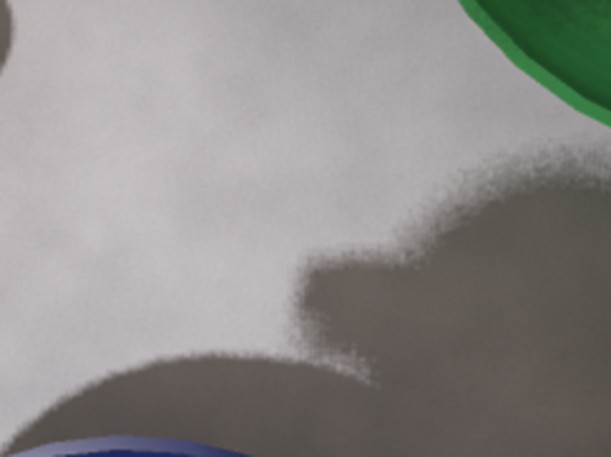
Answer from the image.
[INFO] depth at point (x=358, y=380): 8.3 inches.
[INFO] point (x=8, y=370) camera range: 8.2 inches.
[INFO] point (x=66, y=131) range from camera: 8.5 inches.
